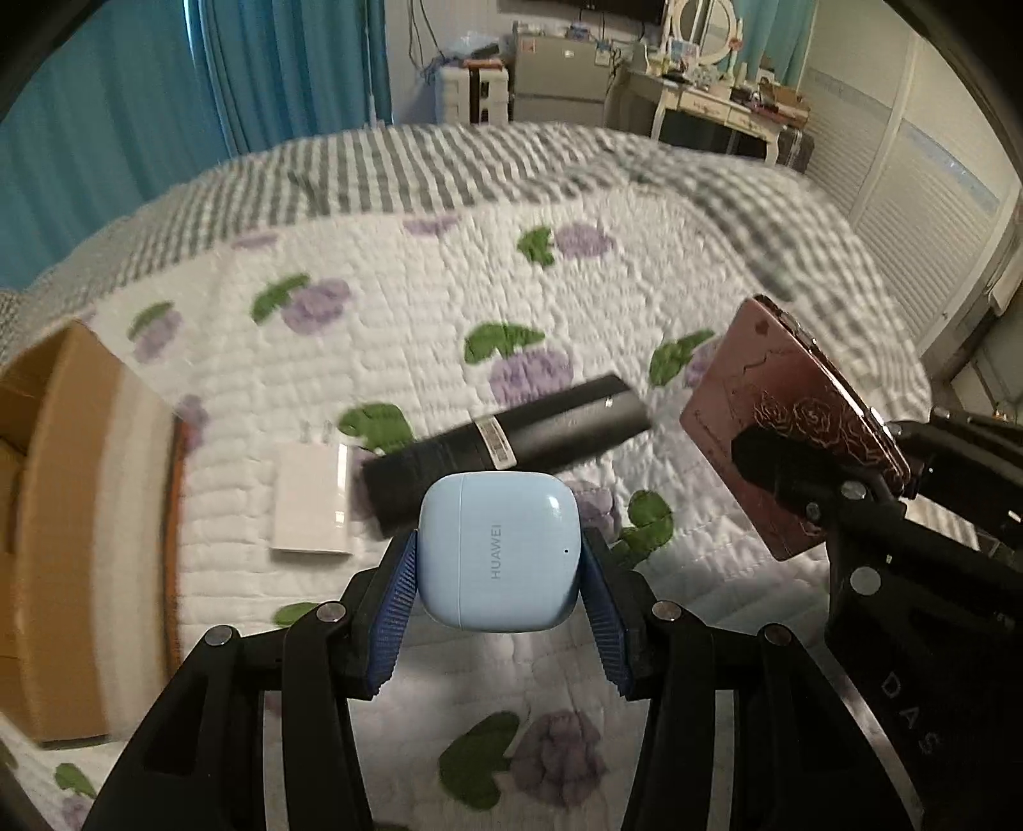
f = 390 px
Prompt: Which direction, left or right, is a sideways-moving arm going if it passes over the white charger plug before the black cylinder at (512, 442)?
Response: right

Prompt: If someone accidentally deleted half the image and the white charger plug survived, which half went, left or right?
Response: right

